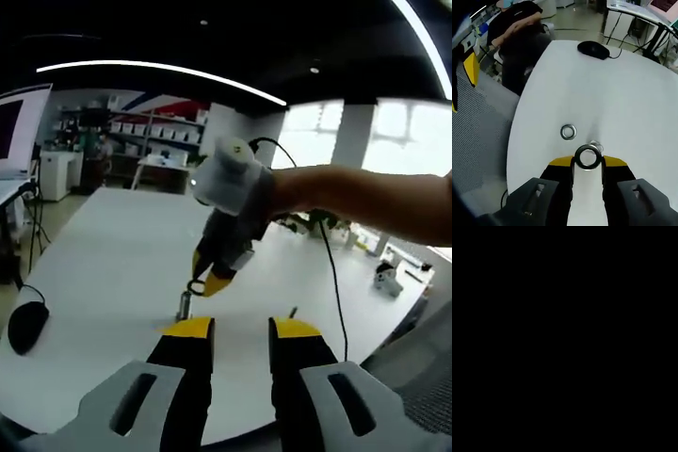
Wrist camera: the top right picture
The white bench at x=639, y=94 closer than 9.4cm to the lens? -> No
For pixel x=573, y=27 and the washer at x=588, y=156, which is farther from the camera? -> The farther one is pixel x=573, y=27.
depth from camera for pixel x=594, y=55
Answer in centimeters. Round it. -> It's about 27cm away.
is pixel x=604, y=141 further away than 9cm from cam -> Yes
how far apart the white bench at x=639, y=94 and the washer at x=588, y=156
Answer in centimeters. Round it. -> About 22cm apart.
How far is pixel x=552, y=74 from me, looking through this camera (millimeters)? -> Approximately 281mm.
